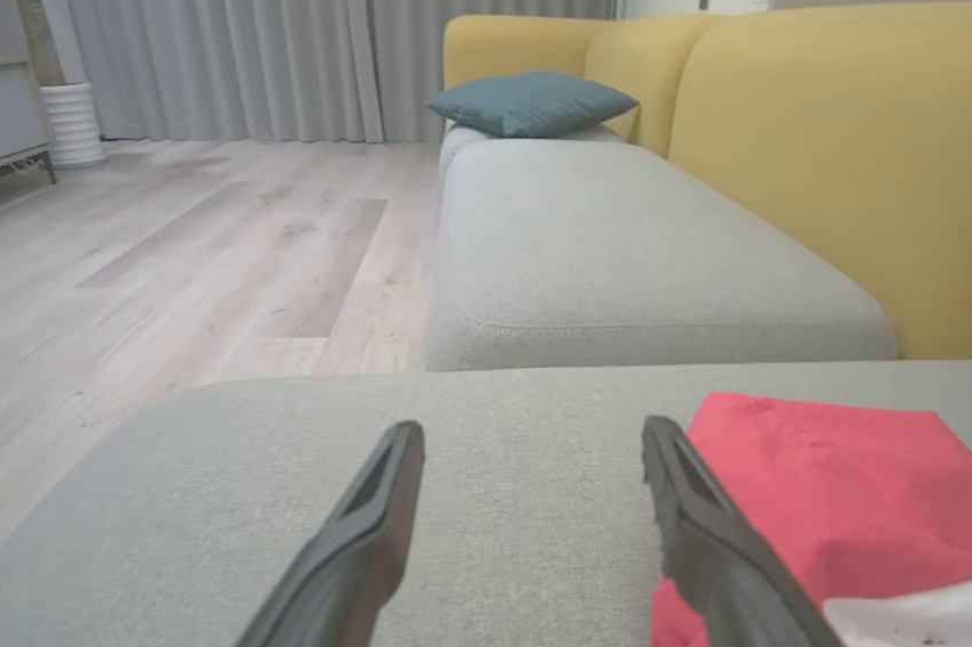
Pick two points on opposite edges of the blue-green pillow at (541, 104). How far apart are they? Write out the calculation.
True size: about 64.7 cm
Edge pixels: (427, 104), (636, 104)
Size in the image = 636 - 427 = 209 px
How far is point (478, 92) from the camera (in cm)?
163.6
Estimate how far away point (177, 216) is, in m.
1.989
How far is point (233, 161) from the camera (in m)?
2.848
